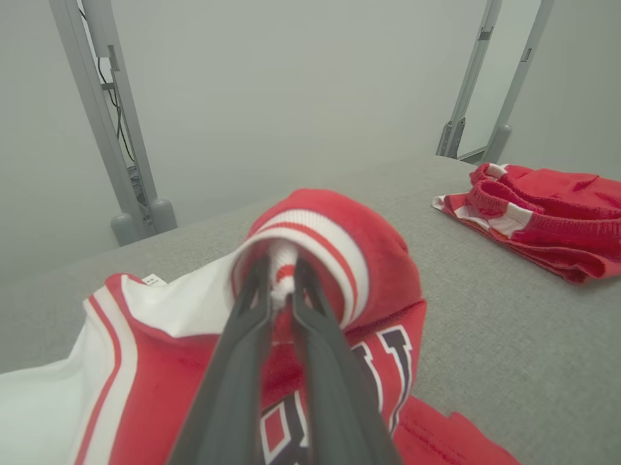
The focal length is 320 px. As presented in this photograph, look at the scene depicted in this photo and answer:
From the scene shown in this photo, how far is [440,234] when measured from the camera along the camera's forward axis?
32.3 cm

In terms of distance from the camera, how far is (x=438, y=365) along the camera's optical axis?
206mm

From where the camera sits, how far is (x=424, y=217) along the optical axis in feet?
1.143

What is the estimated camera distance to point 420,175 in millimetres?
449

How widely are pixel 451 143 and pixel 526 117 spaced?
21.3 cm

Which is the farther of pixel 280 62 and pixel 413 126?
pixel 413 126

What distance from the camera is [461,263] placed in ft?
0.947

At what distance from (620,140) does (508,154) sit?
298 millimetres

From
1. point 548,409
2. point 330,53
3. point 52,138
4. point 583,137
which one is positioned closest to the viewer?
point 548,409

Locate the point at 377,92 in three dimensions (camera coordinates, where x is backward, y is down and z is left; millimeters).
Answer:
(-788, -340, -161)

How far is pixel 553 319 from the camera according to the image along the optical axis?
9.61 inches

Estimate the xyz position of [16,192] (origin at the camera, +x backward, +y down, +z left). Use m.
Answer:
(-0.423, -0.058, 0.426)

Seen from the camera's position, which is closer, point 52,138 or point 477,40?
point 52,138

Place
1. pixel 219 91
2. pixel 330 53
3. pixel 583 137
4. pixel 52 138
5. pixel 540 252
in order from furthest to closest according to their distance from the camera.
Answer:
1. pixel 583 137
2. pixel 330 53
3. pixel 219 91
4. pixel 52 138
5. pixel 540 252

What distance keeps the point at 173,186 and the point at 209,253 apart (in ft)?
1.199

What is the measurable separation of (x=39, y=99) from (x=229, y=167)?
1.068 ft

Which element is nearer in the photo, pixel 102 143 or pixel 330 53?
pixel 102 143

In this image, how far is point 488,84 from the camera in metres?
0.992

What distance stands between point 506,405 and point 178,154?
0.567m

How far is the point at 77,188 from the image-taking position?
0.477 m

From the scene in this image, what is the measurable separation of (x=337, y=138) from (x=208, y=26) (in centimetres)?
38.9

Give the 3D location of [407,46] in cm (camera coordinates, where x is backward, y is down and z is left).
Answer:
(-76.5, -44.2, -23.0)

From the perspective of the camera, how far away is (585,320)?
0.809 feet
